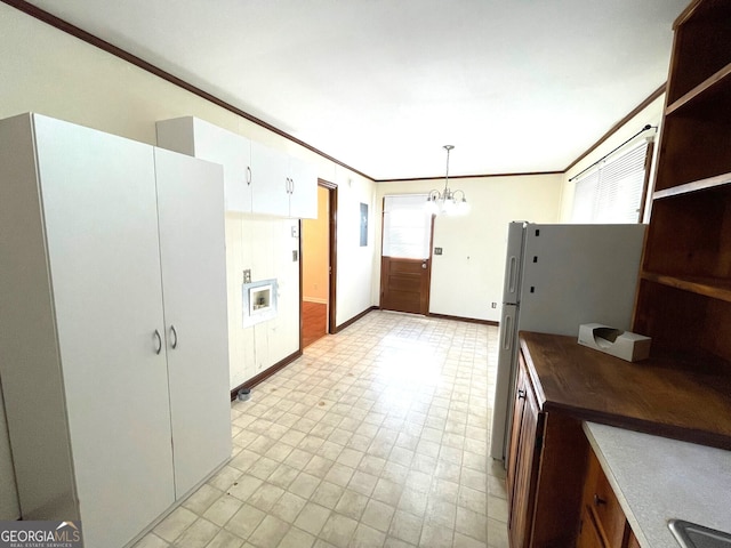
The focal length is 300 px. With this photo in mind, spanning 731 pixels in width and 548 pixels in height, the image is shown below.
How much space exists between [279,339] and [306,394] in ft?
2.37

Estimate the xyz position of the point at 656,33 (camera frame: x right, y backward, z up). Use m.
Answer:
(1.41, -1.46, 1.16)

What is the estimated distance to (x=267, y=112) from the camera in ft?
8.21

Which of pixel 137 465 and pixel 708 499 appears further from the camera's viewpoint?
pixel 137 465

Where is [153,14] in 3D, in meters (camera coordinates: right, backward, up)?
(-0.98, -1.40, 1.20)

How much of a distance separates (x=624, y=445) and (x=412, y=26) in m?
1.83

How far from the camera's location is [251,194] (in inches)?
90.9

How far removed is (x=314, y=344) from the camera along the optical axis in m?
4.06

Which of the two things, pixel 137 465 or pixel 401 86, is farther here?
pixel 401 86

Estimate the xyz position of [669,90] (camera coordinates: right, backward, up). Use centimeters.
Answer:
(132, -131, 79)

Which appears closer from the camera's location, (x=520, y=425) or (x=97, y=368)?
(x=97, y=368)

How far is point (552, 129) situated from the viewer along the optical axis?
2.73 meters

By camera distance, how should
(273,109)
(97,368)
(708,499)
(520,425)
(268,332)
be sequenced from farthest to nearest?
(268,332) > (273,109) > (520,425) > (97,368) > (708,499)

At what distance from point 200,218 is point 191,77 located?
1081mm

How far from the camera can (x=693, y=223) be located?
4.44 feet

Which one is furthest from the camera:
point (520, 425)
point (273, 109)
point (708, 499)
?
point (273, 109)

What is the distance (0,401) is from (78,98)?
1.51 m

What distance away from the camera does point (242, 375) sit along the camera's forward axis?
108 inches

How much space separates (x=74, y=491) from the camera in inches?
46.9

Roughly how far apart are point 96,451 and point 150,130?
69.3 inches

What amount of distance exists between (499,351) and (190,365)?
1.83 meters

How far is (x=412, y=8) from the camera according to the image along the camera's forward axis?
1319 millimetres

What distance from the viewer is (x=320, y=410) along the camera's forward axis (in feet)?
8.29
